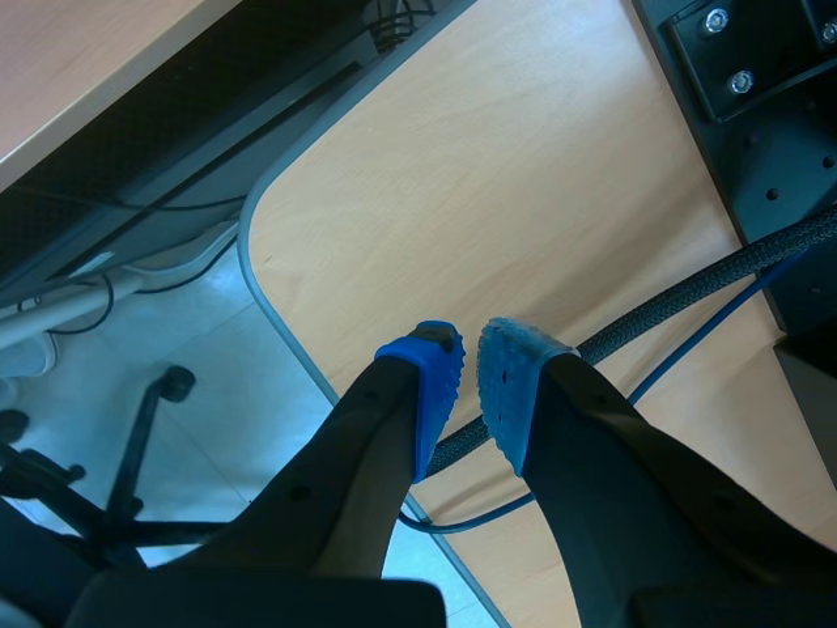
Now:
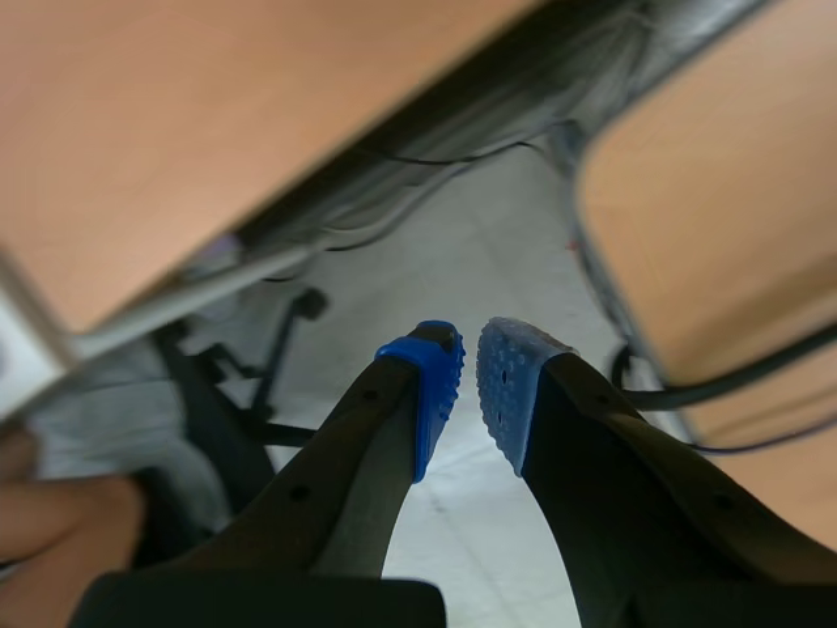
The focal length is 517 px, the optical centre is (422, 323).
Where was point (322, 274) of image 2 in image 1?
[132, 324]
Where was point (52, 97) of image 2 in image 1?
out of view
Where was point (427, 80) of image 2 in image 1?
[62, 128]
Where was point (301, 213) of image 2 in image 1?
[17, 272]
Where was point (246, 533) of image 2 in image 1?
on the gripper
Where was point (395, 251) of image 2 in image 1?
[214, 291]
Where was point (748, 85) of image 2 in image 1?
[407, 139]
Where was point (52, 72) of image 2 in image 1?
out of view
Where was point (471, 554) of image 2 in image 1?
hidden
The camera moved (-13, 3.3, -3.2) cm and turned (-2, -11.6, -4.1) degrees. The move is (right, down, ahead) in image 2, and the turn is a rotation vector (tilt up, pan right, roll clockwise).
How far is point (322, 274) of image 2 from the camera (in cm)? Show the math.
Same point in image 1: (132, 324)
Lens distortion: small
Without the rotation = (132, 324) rotated by (2, 11.6, 4.1) degrees = (258, 291)
Disparity in x = 258 − 322 = -64 px
Pixels from centre = 258 − 422 = -164 px
Depth = (focal length × move right − pixels from centre × move ahead) ÷ disparity = (517 × (-13) − (-164) × (-3.2)) ÷ (-64) = (-6721 − 524.8) ÷ (-64) = -7245.8 ÷ (-64) = 113.2 cm
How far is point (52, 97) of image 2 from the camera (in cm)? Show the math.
Same point in image 1: out of view, so can't triangulate
Depth ≈ 38.8 cm
